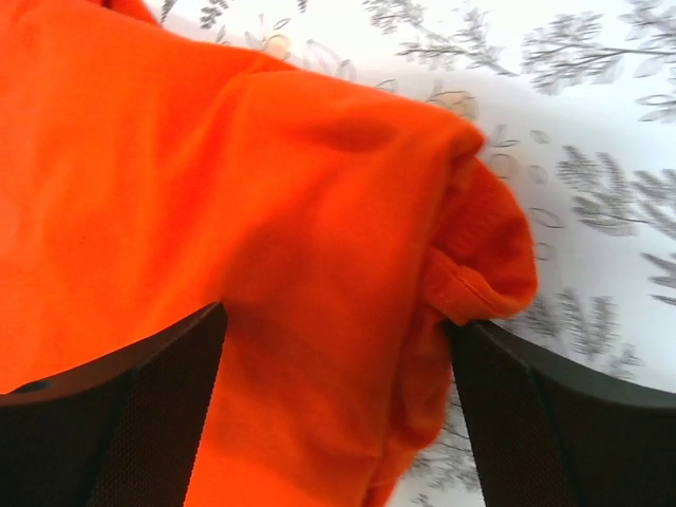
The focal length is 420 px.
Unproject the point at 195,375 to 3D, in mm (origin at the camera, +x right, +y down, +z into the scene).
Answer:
(-41, 34, 120)

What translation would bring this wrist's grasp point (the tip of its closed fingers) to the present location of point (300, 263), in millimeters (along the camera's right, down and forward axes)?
(-11, -17, -14)

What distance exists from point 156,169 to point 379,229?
9.0 centimetres

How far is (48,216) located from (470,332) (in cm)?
17.7

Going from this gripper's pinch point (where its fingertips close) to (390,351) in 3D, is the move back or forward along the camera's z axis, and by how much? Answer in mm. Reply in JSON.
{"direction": "back", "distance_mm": 21}

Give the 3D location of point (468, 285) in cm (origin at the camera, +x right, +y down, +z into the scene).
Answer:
(3.7, 0.8, 11.9)

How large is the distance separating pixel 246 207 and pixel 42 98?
113 millimetres

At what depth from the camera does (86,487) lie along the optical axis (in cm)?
7.0

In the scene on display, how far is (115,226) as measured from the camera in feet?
0.543

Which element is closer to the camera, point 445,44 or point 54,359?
point 445,44

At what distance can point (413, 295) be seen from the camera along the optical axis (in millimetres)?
124

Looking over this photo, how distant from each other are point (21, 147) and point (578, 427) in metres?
0.226

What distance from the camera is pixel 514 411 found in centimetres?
9.2

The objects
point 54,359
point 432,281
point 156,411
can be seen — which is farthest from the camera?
point 54,359

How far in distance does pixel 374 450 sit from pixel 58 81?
0.627 ft

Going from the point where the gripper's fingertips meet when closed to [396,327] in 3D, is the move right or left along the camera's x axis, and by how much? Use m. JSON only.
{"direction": "right", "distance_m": 0.019}

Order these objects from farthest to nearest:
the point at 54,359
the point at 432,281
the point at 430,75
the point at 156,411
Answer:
the point at 54,359 > the point at 430,75 > the point at 432,281 > the point at 156,411

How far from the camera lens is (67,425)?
0.211 feet

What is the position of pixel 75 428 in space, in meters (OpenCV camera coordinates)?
(-0.043, 0.028, 0.066)

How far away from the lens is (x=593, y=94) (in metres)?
0.129

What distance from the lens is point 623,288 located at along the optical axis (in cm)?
13.4

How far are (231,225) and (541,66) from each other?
11.5 centimetres

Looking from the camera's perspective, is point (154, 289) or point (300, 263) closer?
point (300, 263)

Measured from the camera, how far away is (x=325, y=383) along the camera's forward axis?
5.44 inches

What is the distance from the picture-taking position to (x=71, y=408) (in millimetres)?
65

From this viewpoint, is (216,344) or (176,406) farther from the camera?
(216,344)

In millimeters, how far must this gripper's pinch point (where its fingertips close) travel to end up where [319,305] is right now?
15
